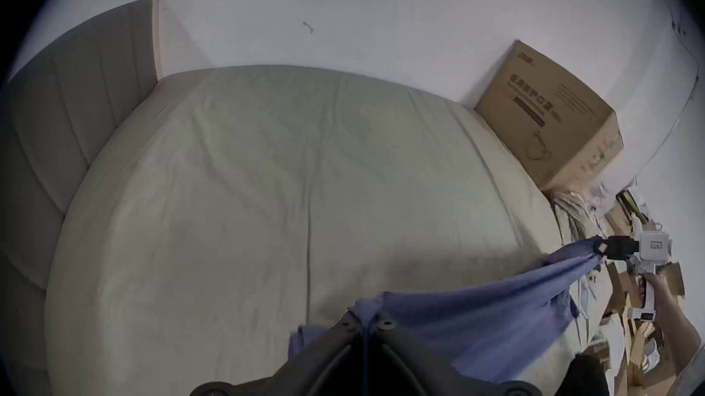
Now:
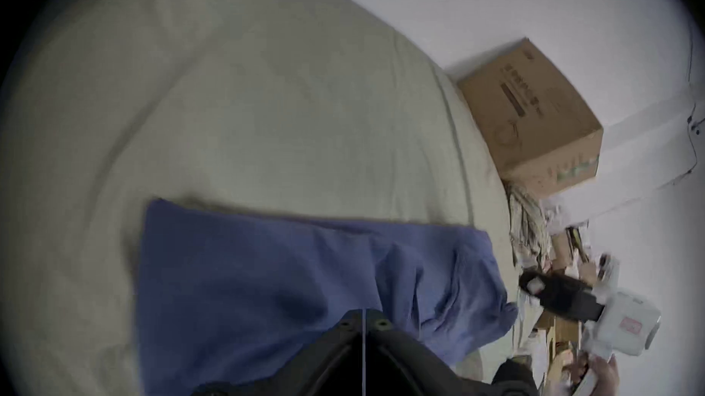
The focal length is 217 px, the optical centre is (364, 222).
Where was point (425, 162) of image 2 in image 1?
[482, 236]
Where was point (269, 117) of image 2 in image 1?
[386, 267]
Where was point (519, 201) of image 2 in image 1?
[563, 208]
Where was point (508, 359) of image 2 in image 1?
[577, 354]
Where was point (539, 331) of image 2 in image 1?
[611, 315]
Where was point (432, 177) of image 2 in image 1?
[490, 246]
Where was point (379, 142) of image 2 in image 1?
[450, 244]
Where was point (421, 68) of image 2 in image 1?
[447, 124]
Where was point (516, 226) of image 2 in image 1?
[566, 233]
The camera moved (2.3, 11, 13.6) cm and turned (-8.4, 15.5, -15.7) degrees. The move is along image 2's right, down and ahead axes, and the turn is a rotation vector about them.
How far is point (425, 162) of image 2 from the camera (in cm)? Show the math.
In image 1: (482, 236)
Lens distortion: too large to triangulate
Depth ≈ 32.3 cm
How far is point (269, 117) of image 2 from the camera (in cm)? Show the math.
In image 1: (386, 267)
Lens distortion: too large to triangulate
Depth ≈ 17.0 cm
